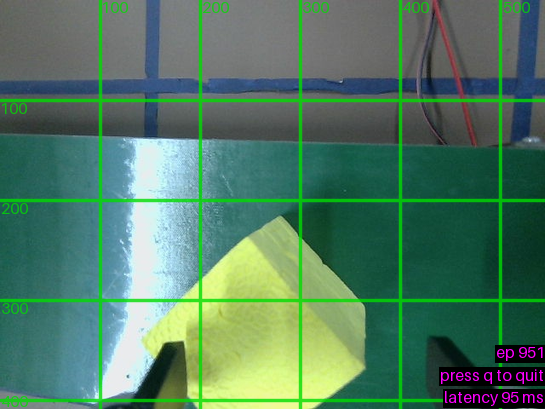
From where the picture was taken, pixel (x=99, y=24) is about 0.278 m away.
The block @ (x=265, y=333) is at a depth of 0.139 m.
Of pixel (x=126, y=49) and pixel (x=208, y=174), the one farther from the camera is pixel (x=126, y=49).
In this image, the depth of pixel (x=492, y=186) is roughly 0.174 m.
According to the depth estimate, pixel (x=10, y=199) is 0.220 m from the camera.
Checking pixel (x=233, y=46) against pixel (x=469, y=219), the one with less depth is pixel (x=469, y=219).
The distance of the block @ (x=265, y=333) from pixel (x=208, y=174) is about 0.089 m.
